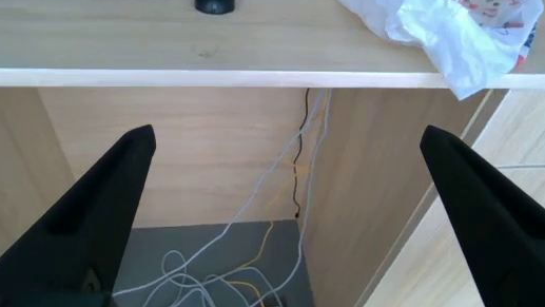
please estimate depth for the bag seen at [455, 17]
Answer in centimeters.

28.6 cm

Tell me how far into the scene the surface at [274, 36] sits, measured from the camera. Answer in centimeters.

36.3 cm

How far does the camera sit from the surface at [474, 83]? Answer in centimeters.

30.2 cm

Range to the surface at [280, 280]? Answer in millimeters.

1065 mm

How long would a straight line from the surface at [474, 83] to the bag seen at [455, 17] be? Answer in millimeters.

60 mm

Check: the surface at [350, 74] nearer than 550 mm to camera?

Yes

